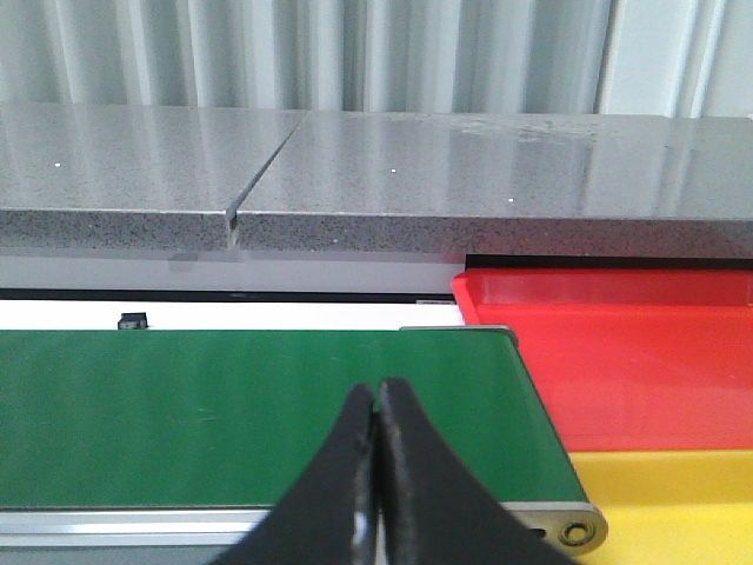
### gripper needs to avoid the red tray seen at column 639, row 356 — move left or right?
left

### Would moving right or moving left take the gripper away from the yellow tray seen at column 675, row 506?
left

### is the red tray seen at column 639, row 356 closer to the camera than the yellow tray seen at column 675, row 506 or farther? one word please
farther

